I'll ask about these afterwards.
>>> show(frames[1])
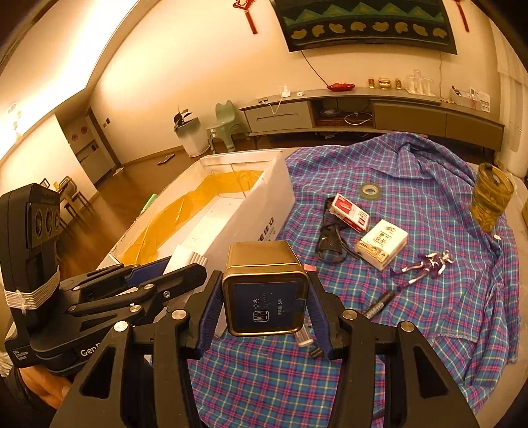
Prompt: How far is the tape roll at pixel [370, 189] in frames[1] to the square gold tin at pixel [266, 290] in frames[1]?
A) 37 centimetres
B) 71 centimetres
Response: A

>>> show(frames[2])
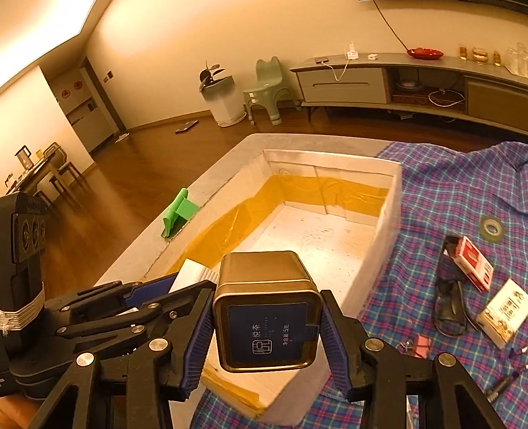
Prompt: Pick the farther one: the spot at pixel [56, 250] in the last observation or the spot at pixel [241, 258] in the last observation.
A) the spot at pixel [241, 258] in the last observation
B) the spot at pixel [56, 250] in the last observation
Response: B

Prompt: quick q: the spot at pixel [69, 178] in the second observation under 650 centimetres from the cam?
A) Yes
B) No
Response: A

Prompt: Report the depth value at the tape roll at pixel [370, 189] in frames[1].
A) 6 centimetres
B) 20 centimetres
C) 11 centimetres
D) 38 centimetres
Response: D

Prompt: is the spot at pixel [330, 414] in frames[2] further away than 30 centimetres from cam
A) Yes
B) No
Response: B

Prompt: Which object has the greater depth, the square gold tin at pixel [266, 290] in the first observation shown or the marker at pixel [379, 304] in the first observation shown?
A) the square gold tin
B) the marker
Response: B

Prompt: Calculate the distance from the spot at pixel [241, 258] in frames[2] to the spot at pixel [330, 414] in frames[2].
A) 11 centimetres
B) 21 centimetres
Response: B

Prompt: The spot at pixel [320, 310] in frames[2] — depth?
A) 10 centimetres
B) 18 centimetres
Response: A

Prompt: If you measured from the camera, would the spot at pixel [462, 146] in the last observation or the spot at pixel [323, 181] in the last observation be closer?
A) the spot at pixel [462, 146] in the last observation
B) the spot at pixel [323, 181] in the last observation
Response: B

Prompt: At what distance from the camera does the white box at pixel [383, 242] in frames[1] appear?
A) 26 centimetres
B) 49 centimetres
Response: A

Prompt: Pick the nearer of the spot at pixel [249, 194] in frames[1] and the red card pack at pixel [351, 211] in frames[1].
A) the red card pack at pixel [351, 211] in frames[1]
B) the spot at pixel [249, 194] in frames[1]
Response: B

